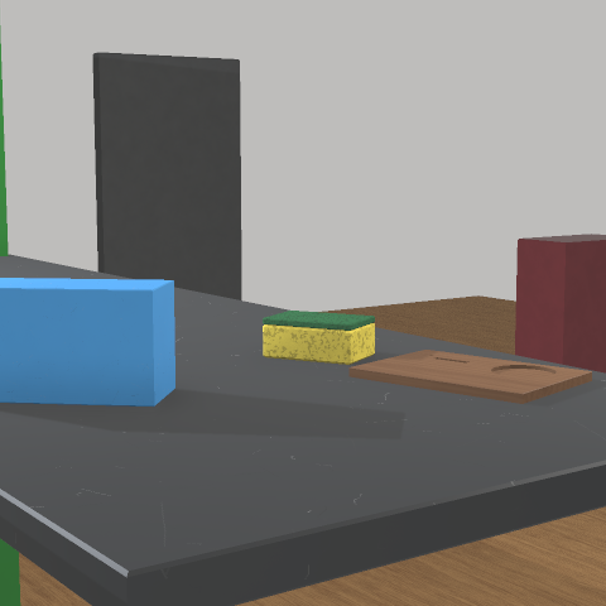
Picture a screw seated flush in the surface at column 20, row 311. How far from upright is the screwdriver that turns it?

90 degrees

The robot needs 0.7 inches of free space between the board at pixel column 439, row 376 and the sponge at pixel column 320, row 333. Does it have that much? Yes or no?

Yes

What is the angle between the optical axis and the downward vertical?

82 degrees

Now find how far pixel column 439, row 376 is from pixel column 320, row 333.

5.7 inches

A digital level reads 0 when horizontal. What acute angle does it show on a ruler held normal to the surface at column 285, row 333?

3 degrees

